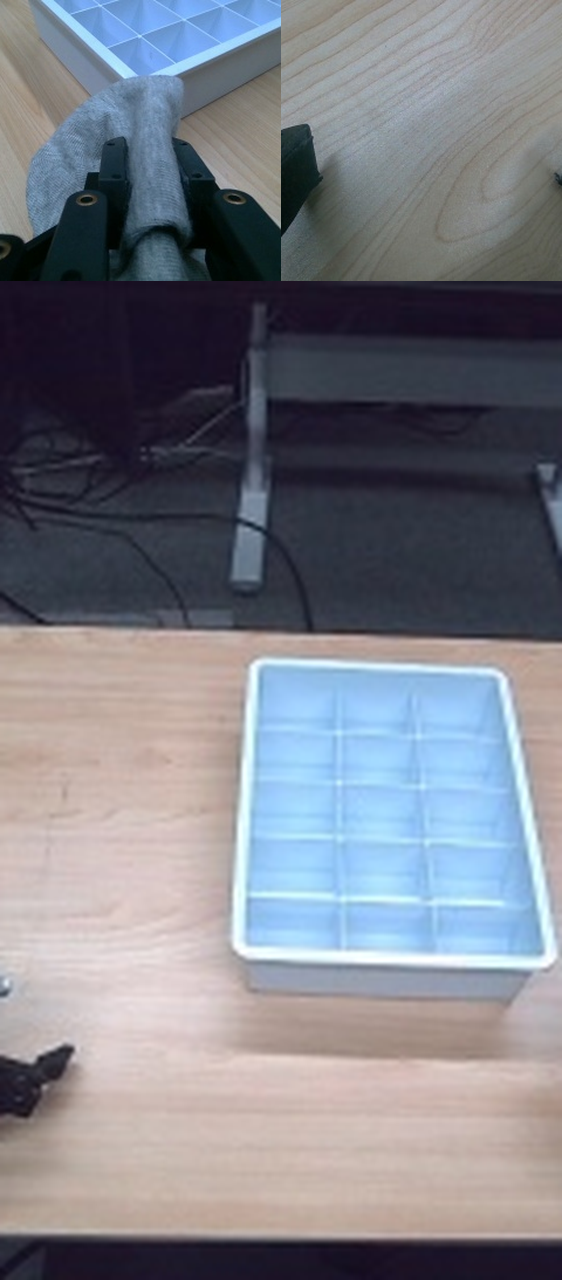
[INFO] the point at (169,55) camera depth (centimeters): 28.7
[INFO] deeper object, the point at (151,17) vs the point at (212,56): point at (151,17)
[INFO] farthest of the point at (274,78) and the point at (99,222): point at (274,78)
[INFO] the point at (277,62) depth (centimeters): 31.8
[INFO] direct distance the point at (277,62)–the point at (99,222) (centimeters): 33.1
[INFO] spatial distance the point at (212,56) to the point at (274,78) (centimeters): 16.3
[INFO] depth reading for the point at (243,80) (centimeters): 29.1
